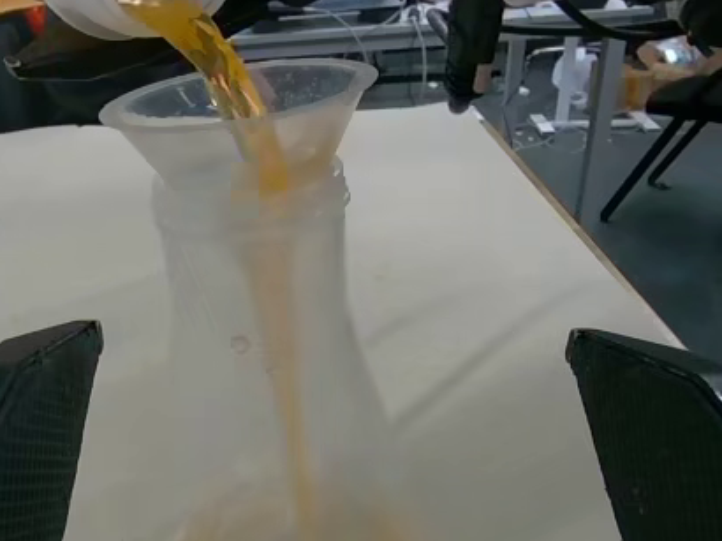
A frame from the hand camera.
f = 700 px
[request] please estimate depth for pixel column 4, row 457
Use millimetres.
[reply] The camera is 63 mm from pixel column 4, row 457.
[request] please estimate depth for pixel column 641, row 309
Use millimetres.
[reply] The camera is 337 mm from pixel column 641, row 309.
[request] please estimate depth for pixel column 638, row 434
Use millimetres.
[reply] The camera is 87 mm from pixel column 638, row 434.
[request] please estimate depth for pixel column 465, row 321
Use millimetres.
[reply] The camera is 332 mm from pixel column 465, row 321.
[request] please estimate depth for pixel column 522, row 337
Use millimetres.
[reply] The camera is 318 mm from pixel column 522, row 337.
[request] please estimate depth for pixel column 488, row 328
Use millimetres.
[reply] The camera is 325 mm from pixel column 488, row 328.
